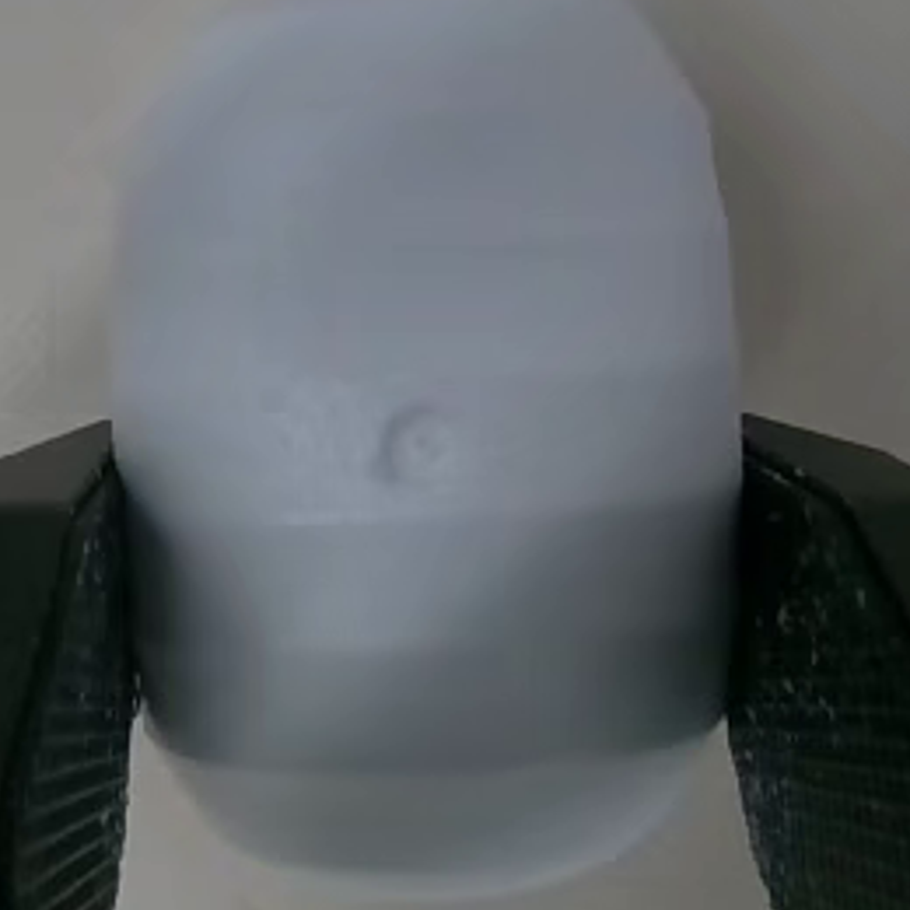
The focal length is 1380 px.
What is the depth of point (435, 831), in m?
0.083
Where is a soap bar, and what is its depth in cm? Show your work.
Pixel: (425, 355)
Edge pixels: (118, 441), (737, 410)
Size in the image = sqrt((737 - 118)**2 + (441 - 410)**2) = 620 px
Real size ~ 3.8 cm
Depth = focal length * real size / size in the image = 1380 * 3.8 / 620 = 8.5 cm
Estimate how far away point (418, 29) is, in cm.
8.6
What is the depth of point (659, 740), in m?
0.083
